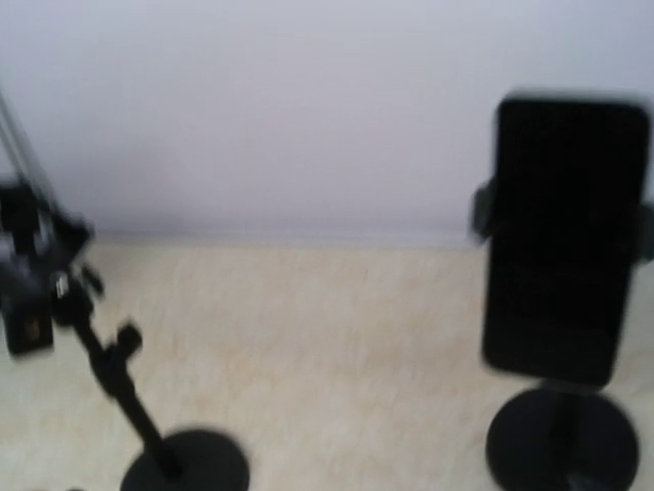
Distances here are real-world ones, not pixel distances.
Please determine how far apart point (3, 35) and point (126, 438) are. Round it.
68cm

How far does the camera sit from point (549, 297)? Round it.
24cm

Point (539, 357) and point (126, 438): which is further from the camera?
point (126, 438)

Of point (3, 35) and point (619, 330), which lies nearer to the camera?
point (619, 330)

Distance of point (49, 239) relative to point (549, 297)? Round it.
59cm

distance camera point (279, 44)
Round it.
58cm

Can you tell how far point (49, 239) is from the camera? Round it.
61cm

Point (619, 330) to point (539, 357), how far? Round it.
4cm

